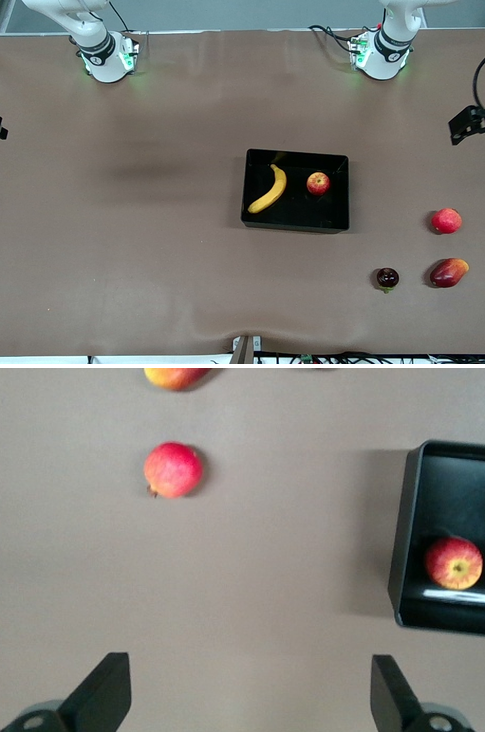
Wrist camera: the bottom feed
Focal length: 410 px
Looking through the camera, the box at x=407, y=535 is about 20.8 inches away.
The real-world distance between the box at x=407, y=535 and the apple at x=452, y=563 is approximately 3.1 inches.
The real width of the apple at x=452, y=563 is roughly 2.9 inches.
